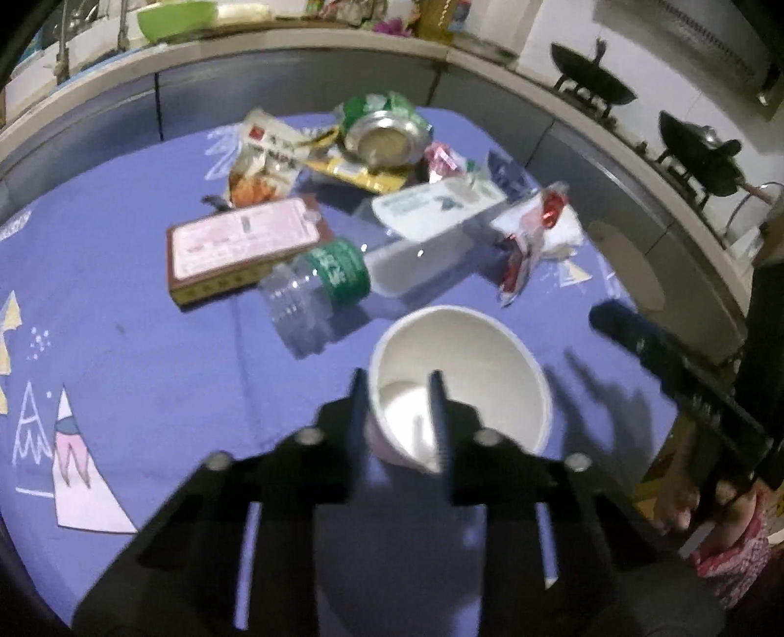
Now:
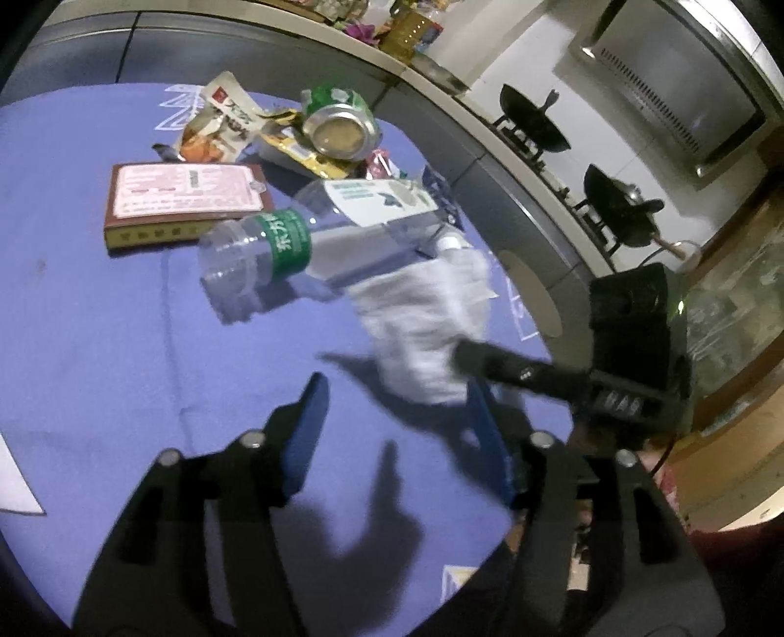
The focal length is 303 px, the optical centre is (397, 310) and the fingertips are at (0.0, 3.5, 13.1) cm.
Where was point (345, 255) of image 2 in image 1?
[411, 269]
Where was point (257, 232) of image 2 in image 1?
[309, 271]
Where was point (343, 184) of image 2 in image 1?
[394, 198]
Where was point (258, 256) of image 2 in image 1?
[314, 293]
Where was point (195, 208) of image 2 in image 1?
[252, 254]
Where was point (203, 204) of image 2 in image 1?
[260, 247]
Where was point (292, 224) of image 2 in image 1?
[344, 255]
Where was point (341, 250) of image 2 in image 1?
[404, 267]
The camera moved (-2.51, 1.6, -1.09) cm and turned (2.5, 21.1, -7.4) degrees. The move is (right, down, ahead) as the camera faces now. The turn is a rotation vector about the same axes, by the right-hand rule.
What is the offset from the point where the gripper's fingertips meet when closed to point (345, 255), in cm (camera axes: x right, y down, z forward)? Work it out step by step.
In image 1: (411, 269)
Lens distortion: small
With the camera's turn undone = (411, 269) rotated by (-2.5, -21.1, 7.4) degrees = (301, 276)
Shift in x = 301 − 345 = -44 px
Pixels from centre = 301 − 397 = -96 px
Depth = (focal length × move right − pixels from centre × move ahead) ÷ shift = (303 × (-2.51) − (-96) × (-1.09)) ÷ (-44) = (-760.53 − 104.64) ÷ (-44) = -865.17 ÷ (-44) = 19.7 cm
Right of the camera = (x − centre x) × depth ÷ focal length = (345 − 397) × 19.7 ÷ 303 = -3.4 cm
Down from the camera = (y − centre y) × depth ÷ focal length = (255 − 310) × 19.7 ÷ 303 = -3.6 cm
From the fingertips = (right, down, depth) − fingertips = (-3.4, -3.6, 19.7) − (0.0, 3.5, 13.1) = (-3.4, -7.1, 6.6) cm
Between the fingers? no
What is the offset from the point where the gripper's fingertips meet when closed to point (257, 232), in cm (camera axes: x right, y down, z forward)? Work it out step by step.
In image 1: (309, 271)
Lens distortion: too large to triangulate
Depth by eye ≈ 13.8 cm
Right of the camera ≈ -7.0 cm
Down from the camera ≈ -3.9 cm
From the fingertips = (right, down, depth) − fingertips = (-7.0, -3.9, 13.8) − (0.0, 3.5, 13.1) = (-7.0, -7.4, 0.7) cm
Between the fingers? no
